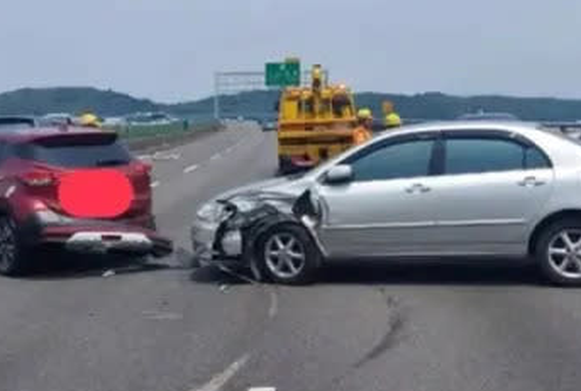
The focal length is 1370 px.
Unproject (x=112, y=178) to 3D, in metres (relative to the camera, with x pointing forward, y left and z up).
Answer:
(15.33, 2.00, 0.19)

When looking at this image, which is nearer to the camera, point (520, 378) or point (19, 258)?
point (520, 378)

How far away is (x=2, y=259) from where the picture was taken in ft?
50.5

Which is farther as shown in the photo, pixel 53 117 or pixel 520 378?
pixel 53 117

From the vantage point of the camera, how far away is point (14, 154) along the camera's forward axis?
50.5 feet

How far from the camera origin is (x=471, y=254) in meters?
13.7

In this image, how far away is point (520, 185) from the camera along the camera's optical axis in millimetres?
13419

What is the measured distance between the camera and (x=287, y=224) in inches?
534

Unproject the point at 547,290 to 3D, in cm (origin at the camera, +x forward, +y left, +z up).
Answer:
(1322, -245, -90)

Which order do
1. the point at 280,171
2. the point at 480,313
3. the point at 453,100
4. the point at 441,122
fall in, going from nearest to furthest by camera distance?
1. the point at 480,313
2. the point at 441,122
3. the point at 280,171
4. the point at 453,100

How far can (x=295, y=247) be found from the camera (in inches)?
535

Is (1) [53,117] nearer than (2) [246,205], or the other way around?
(2) [246,205]

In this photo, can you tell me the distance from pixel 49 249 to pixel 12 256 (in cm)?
42

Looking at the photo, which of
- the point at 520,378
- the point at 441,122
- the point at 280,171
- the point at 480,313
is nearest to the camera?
the point at 520,378

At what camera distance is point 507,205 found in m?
13.4

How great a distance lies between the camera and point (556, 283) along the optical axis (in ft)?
44.0

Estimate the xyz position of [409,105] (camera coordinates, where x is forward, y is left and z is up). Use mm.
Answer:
(76067, -6564, 4983)

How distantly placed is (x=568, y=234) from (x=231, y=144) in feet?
196

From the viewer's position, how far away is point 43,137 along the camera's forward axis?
605 inches

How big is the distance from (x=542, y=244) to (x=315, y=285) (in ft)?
7.42

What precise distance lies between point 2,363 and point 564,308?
195 inches

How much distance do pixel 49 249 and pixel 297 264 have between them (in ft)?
10.4

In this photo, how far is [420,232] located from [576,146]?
178 centimetres
